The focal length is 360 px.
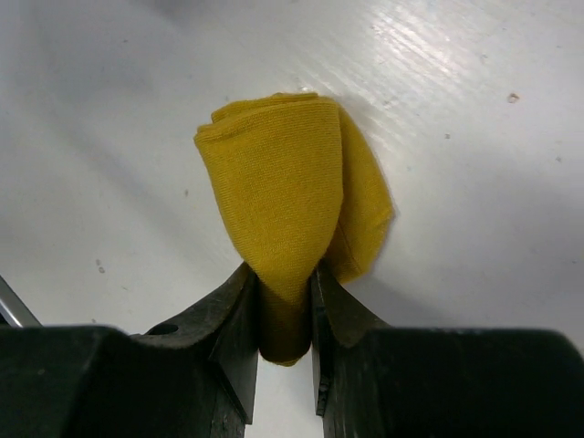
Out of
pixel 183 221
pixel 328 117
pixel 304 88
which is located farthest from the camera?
pixel 183 221

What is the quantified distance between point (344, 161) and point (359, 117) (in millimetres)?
20

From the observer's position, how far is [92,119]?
191 millimetres

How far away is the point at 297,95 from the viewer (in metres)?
0.119

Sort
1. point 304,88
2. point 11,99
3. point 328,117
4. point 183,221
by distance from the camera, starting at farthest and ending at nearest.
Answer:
point 11,99, point 183,221, point 304,88, point 328,117

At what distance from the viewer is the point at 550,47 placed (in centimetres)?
10.9

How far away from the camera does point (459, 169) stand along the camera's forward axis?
0.414 ft

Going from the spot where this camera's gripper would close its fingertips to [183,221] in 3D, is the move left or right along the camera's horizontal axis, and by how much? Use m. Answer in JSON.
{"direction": "left", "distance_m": 0.053}

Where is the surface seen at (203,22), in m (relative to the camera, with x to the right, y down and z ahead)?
(-0.041, -0.084, 0.153)

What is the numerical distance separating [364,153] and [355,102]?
0.066ft

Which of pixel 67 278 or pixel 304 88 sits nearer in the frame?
pixel 304 88

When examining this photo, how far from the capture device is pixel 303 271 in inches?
4.48

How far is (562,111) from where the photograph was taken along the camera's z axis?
0.366 feet

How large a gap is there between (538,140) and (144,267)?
19.1 centimetres

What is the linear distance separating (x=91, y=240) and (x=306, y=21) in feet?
0.560

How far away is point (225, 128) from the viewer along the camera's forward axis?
11.3cm

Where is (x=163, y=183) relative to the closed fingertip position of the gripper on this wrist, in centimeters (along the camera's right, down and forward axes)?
(-6.3, -3.5, 3.1)

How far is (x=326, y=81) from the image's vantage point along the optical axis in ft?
0.454

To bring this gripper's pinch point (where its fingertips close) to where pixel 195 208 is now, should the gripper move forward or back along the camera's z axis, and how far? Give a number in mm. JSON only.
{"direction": "forward", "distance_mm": 26}

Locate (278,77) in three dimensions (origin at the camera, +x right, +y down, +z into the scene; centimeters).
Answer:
(-0.8, -5.7, 14.5)

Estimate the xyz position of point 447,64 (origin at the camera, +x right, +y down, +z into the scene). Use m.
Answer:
(0.050, -0.052, 0.121)

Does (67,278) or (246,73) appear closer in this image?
(246,73)

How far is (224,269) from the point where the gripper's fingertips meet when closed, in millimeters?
42

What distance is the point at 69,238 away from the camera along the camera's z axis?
8.60 inches

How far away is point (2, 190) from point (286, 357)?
23.7cm

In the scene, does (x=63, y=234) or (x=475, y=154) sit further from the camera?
(x=63, y=234)

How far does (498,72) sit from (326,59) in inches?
2.36
